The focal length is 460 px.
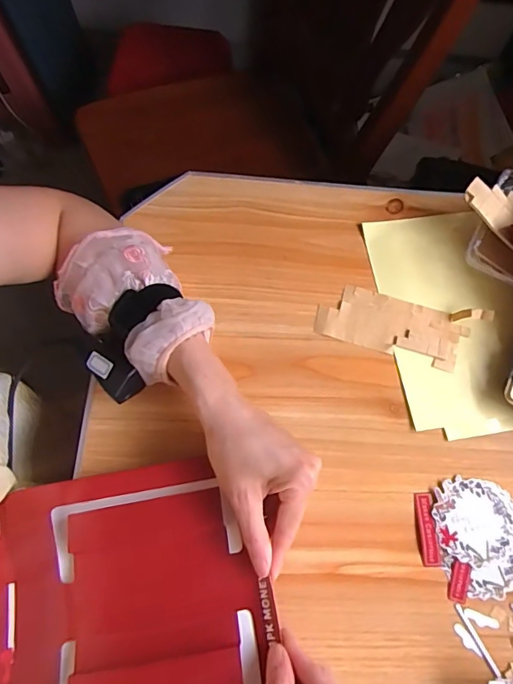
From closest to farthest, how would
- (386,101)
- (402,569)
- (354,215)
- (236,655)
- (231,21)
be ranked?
(236,655)
(402,569)
(354,215)
(386,101)
(231,21)

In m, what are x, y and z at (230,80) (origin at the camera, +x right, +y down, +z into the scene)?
(-0.055, -0.556, 0.989)

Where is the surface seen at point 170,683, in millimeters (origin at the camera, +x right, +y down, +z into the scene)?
(-60, 237, 323)

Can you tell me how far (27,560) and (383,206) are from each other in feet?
1.601

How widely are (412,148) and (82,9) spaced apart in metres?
1.031

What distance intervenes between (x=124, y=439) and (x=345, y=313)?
0.242 m

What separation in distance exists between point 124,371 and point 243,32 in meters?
1.298

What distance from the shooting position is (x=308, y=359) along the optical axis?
1.462 ft

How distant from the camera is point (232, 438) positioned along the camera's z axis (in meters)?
0.343

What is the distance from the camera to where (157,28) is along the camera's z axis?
113.5 cm

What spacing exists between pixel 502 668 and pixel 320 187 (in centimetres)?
47.1

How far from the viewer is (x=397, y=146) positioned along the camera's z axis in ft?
3.609

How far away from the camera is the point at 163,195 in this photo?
0.497 m

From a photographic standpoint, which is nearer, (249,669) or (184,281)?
(249,669)

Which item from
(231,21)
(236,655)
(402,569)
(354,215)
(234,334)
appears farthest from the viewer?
(231,21)

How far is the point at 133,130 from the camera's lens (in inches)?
38.41

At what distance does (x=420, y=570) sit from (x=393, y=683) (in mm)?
85

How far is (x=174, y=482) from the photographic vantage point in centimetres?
37.5

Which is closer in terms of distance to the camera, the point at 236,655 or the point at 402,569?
the point at 236,655

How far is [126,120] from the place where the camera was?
961 millimetres

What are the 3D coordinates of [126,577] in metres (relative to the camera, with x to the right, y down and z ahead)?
(-0.103, 0.186, 0.367)

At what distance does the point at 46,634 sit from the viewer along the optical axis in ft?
1.261

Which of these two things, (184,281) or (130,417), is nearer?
(130,417)
